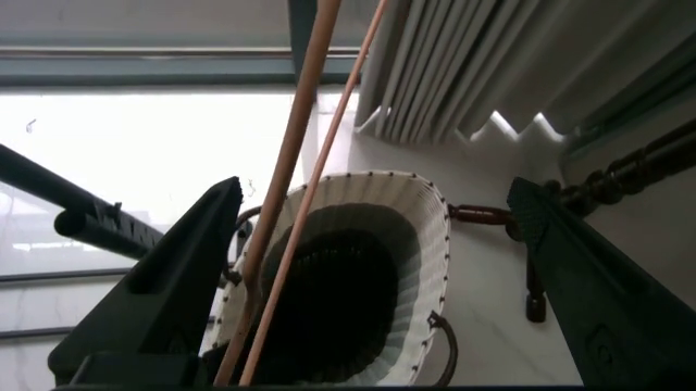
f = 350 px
From where the picture was taken, the spot at [440, 189] is about 112.6 centimetres away.
The z-distance from the camera to the spot at [541, 39] is 77.8 centimetres.
The depth at the spot at [359, 30] is 111.8 centimetres.
